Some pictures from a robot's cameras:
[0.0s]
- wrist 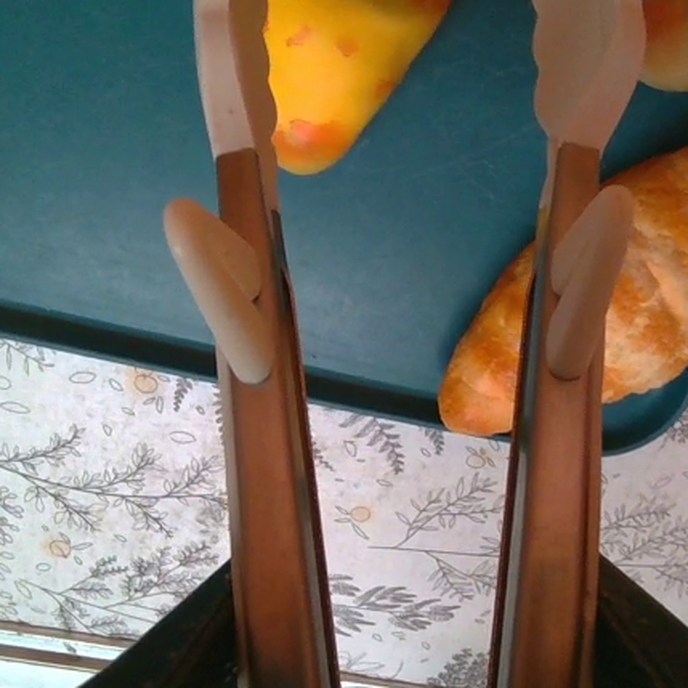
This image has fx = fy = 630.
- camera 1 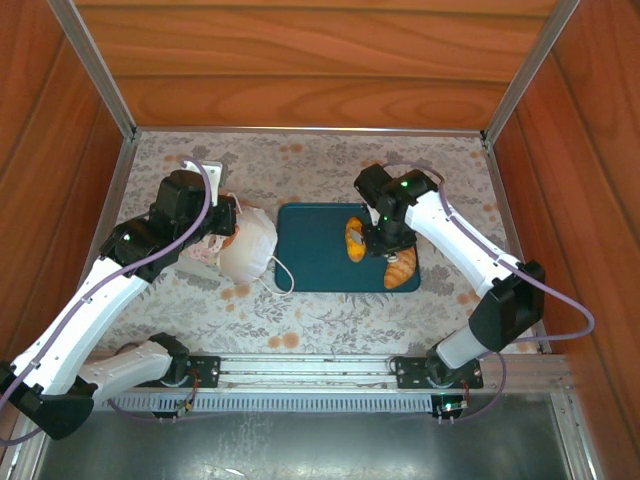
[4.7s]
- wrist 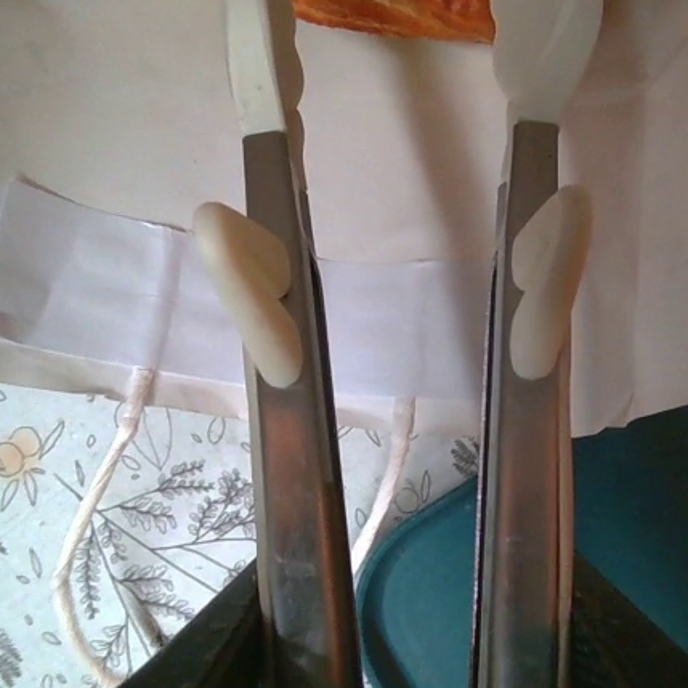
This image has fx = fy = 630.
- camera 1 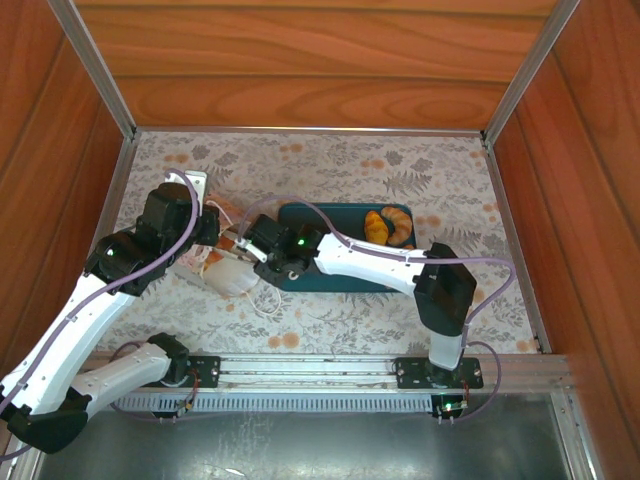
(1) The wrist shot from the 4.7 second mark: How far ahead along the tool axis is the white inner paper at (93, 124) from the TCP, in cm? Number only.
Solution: 13.6
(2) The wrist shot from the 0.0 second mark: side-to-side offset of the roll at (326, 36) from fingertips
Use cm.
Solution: left 2.2
